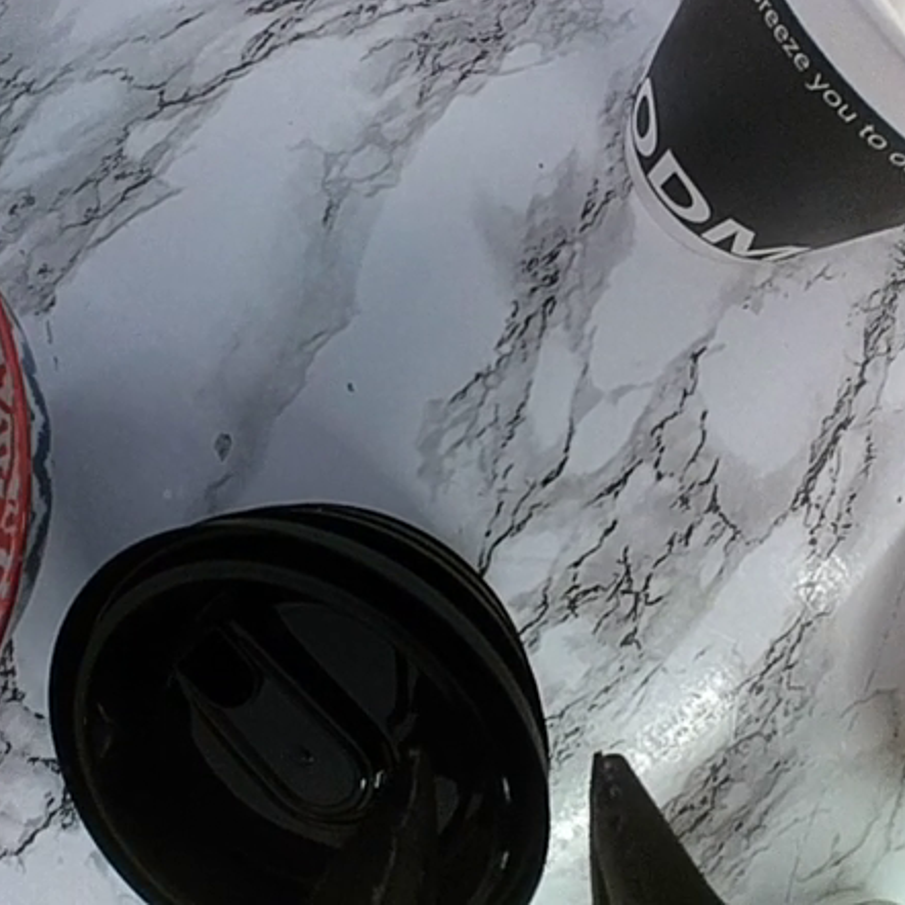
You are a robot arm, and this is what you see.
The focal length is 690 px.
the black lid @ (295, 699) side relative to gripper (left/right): left
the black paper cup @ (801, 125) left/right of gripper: right
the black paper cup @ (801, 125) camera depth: 103 millimetres
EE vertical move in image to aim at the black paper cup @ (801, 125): up
